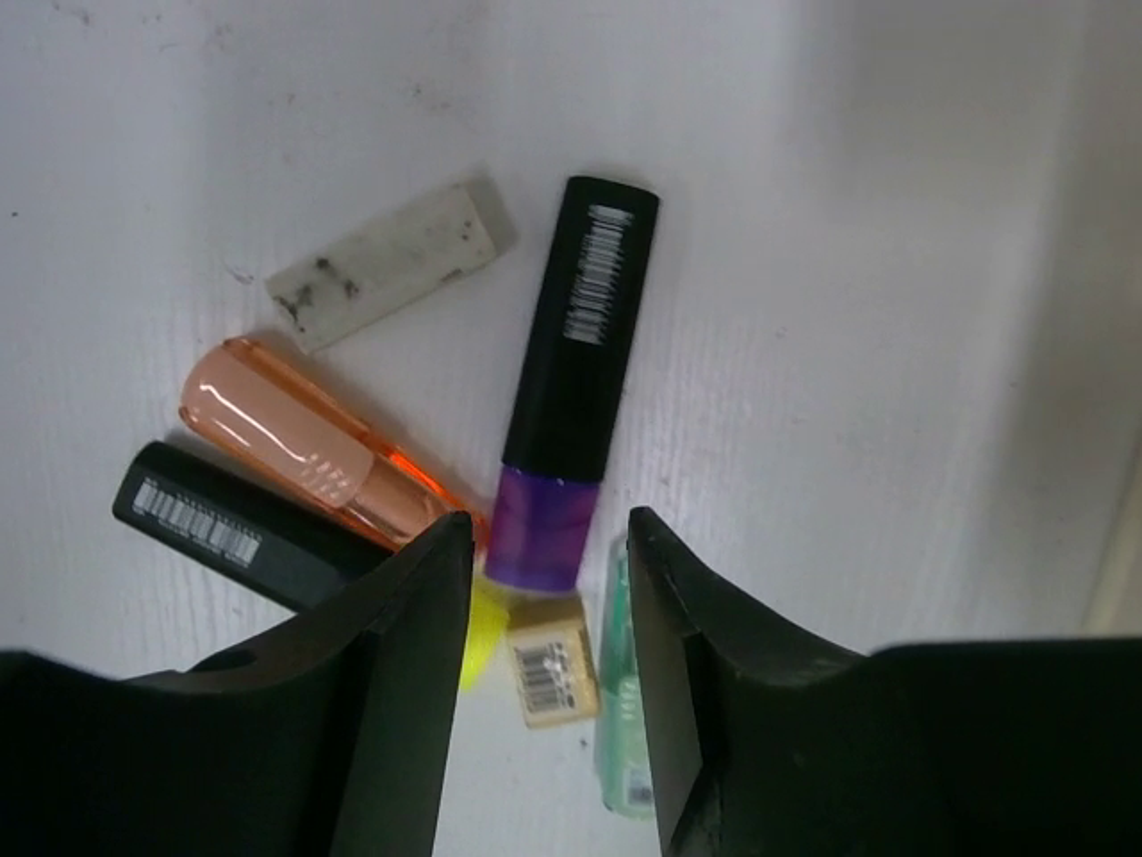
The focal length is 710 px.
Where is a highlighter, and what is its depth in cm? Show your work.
Position in the image: (561, 429)
Opposite edges: (525, 590), (616, 182)
Span in the image = sqrt((616 - 525)^2 + (590 - 182)^2) = 418 px
Real span ≈ 10.5 cm
Depth = focal length * real span / span in the image = 710 * 10.5 / 418 = 17.8 cm
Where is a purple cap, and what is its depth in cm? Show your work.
Position in the image: (541, 518)
Opposite edges: (493, 523), (584, 541)
Span in the image = sqrt((584 - 493)^2 + (541 - 523)^2) = 93 px
Real span ≈ 2.4 cm
Depth = focal length * real span / span in the image = 710 * 2.4 / 93 = 18.3 cm
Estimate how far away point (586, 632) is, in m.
0.196
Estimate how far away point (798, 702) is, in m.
0.042
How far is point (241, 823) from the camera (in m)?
0.054
